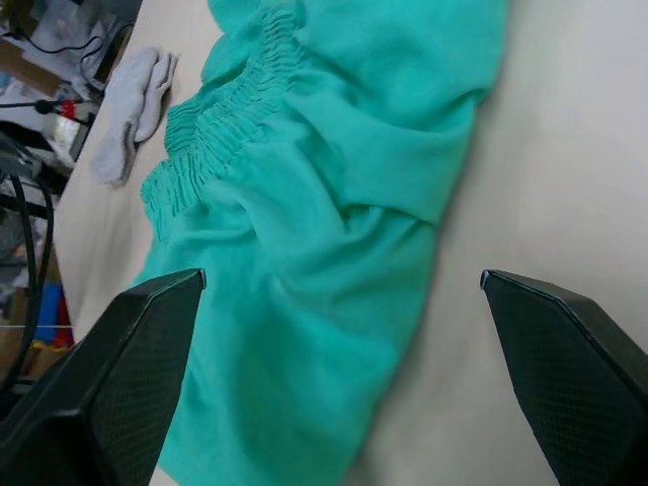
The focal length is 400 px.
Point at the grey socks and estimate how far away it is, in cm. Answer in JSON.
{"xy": [137, 101], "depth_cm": 43.9}
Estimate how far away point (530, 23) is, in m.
0.119
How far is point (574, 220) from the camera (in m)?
0.102
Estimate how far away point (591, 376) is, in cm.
6.4
